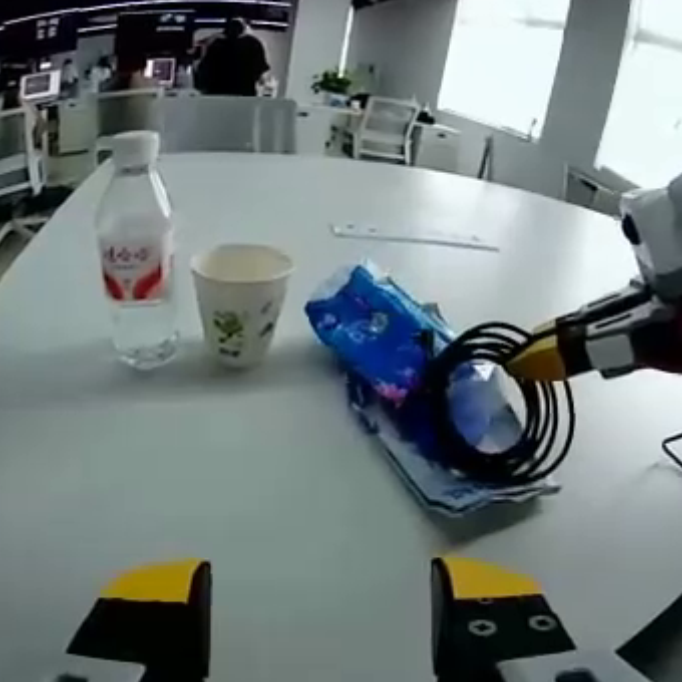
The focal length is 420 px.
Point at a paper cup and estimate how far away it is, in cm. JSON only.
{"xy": [253, 295], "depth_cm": 28.4}
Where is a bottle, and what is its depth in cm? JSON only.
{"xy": [133, 215], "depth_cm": 23.7}
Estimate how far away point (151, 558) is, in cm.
19.9
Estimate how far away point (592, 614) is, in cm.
19.3
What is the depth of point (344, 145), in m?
3.281
